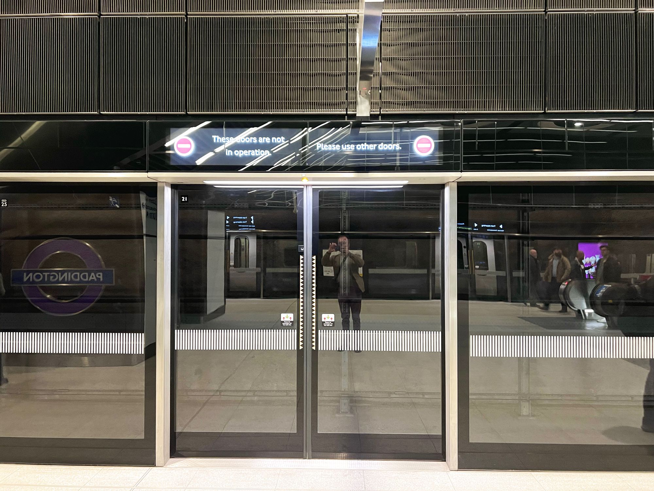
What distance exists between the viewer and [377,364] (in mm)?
3740

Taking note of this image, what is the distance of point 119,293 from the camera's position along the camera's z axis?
12.3ft

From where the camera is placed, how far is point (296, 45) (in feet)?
12.1

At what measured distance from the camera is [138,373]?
147 inches

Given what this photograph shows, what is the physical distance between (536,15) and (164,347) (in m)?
4.19

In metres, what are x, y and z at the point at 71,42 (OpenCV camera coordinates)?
(-2.19, -1.74, 3.71)

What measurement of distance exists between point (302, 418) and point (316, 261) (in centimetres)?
136

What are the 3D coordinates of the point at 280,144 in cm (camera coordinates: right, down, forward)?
(-37, -81, 348)

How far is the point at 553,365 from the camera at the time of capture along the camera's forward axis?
3.67m

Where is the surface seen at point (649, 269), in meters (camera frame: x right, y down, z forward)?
(2.72, 0.21, 3.65)

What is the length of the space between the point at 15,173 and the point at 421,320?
357 cm

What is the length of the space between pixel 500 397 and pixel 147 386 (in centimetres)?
300

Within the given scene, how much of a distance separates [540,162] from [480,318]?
4.43 feet

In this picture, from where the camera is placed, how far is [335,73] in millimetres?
3693

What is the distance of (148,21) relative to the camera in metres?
3.70

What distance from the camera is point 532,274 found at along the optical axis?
12.0ft

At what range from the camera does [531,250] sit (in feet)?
12.0

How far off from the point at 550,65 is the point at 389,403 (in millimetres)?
3162
